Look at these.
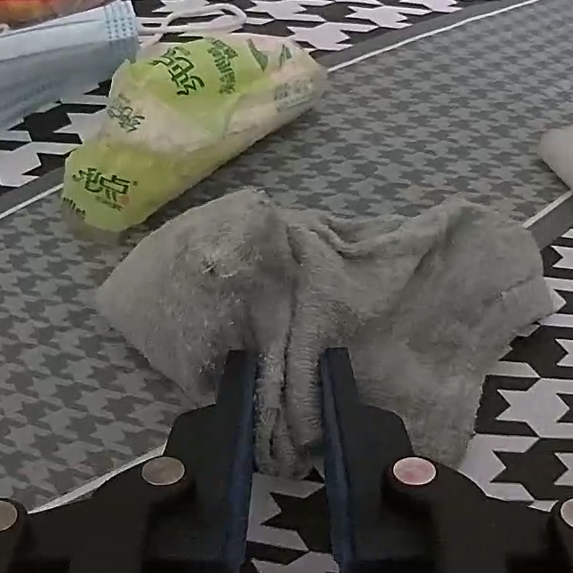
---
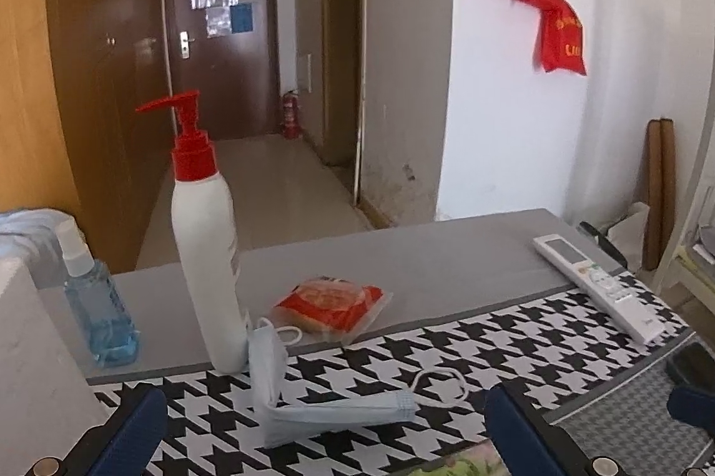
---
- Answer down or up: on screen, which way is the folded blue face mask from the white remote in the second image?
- Down.
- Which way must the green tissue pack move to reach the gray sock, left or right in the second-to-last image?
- Right.
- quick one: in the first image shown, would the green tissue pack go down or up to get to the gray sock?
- Down.
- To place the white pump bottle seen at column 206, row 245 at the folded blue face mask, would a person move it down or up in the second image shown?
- Down.
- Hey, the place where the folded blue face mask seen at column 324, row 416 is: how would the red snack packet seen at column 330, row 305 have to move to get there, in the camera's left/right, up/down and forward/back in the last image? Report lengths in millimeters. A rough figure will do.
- Left 5mm, down 53mm, back 107mm.
